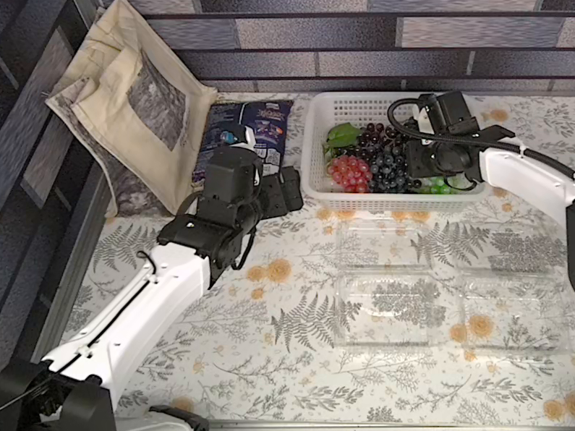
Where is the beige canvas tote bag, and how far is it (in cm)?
(138, 113), 96.0 cm
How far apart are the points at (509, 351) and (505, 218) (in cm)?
26.1
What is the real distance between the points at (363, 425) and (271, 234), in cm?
37.0
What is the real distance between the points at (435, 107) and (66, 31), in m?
0.721
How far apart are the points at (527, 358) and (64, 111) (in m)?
0.852
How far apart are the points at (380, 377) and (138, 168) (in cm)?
55.8
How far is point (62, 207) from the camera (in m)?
0.998
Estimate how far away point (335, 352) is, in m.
0.861
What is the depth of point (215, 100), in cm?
122.7
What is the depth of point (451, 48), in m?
1.181
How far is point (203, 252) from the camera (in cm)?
58.1
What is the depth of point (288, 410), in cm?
80.8
